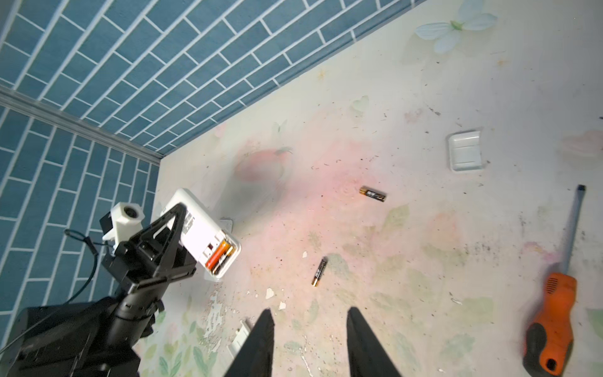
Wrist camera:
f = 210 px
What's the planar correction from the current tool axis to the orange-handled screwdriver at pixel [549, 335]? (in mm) Right by 239 mm / down by 117 mm
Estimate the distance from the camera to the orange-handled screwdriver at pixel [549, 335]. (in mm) 206 mm
